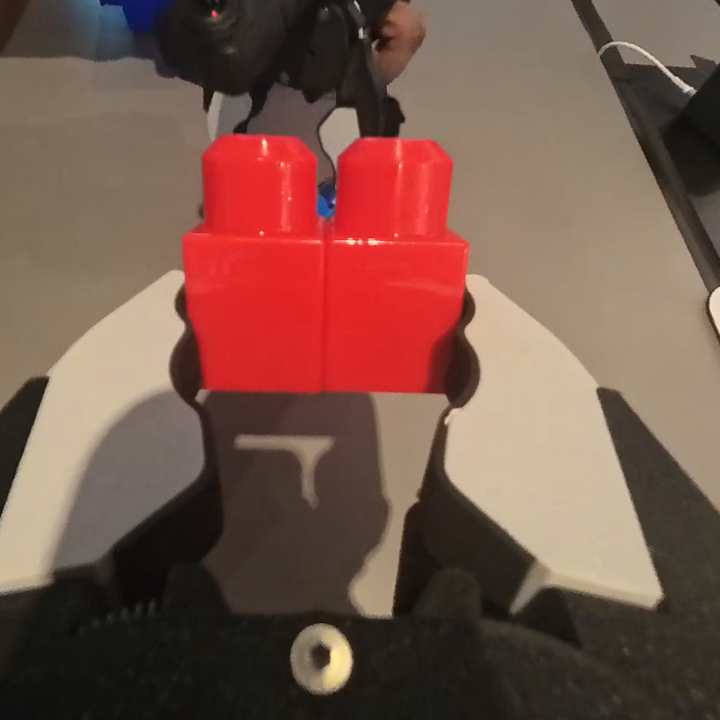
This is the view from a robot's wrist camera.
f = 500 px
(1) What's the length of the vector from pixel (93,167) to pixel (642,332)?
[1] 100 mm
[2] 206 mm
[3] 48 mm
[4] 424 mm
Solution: 4
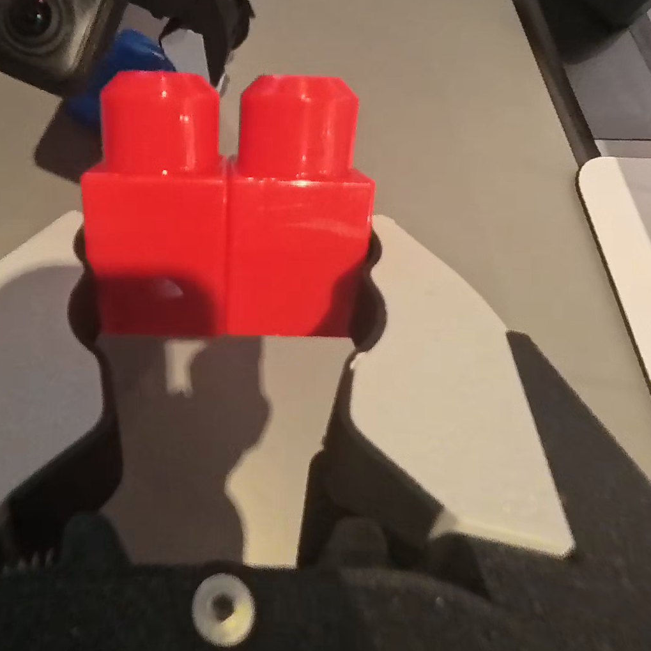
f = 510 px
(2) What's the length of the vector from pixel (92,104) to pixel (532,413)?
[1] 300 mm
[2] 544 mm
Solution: 1
